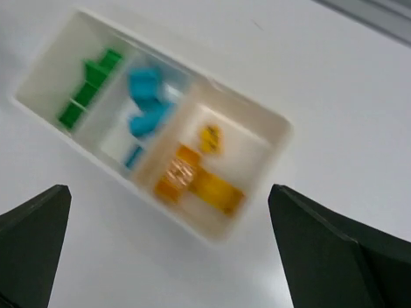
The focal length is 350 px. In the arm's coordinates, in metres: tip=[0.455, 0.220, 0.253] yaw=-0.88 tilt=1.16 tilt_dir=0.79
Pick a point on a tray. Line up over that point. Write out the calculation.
Tray: at (184, 70)
Where the gripper would land: (223, 224)
Error right in the image ≈ -0.027 m
Error up in the image ≈ 0.161 m
Image right, in the arm's axes = (cos(yaw), sin(yaw)) = (cos(-0.88), sin(-0.88)) = (0.637, -0.771)
Image up, in the arm's axes = (-sin(yaw), cos(yaw)) = (0.771, 0.637)
Move = error right × image right + error up × image up = -0.027 × (0.637, -0.771) + 0.161 × (0.771, 0.637) = (0.107, 0.123) m
Target = tip + move = (0.455, 0.220) + (0.107, 0.123) = (0.562, 0.343) m
Distance to move = √(0.107² + 0.123²) = 0.163 m
Lined up already (within 0.02 m)? 0.163 ≥ 0.02, so no
